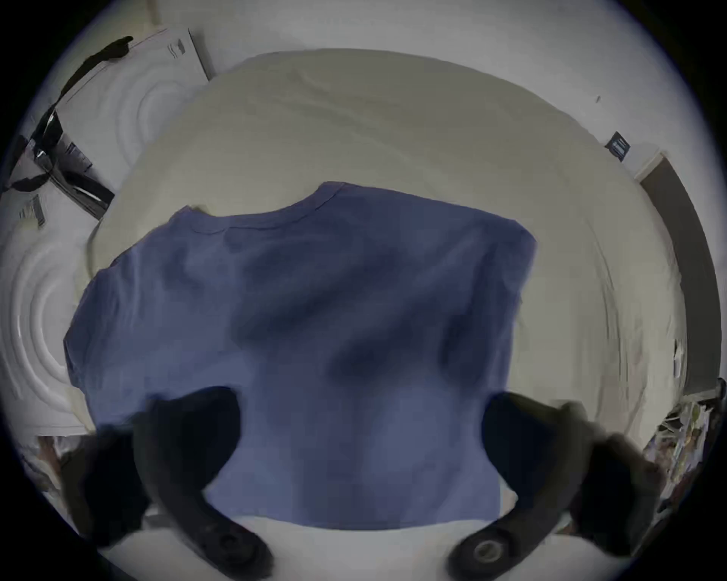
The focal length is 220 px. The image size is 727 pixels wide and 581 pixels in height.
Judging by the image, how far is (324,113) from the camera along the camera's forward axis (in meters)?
0.20

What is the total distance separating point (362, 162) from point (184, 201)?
0.19 meters

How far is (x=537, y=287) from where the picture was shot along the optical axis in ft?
0.49

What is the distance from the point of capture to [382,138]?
0.597 ft

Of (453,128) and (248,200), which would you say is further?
(453,128)

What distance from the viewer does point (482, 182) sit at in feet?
0.56

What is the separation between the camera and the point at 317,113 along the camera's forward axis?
19.5cm

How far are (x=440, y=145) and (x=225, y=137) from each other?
10.26 inches

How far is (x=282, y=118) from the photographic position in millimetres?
193

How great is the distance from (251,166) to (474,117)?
0.980 ft

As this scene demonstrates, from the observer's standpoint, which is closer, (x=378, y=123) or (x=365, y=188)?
(x=365, y=188)

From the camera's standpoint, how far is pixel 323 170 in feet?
0.55

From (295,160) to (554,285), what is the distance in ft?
0.88

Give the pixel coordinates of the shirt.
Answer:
[314, 315]

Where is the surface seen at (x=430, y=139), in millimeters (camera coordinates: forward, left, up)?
(186, -71, 163)

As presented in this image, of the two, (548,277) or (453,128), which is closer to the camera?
(548,277)

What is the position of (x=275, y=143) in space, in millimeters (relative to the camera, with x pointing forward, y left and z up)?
(180, 94, 157)

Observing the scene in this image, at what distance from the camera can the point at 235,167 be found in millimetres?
172
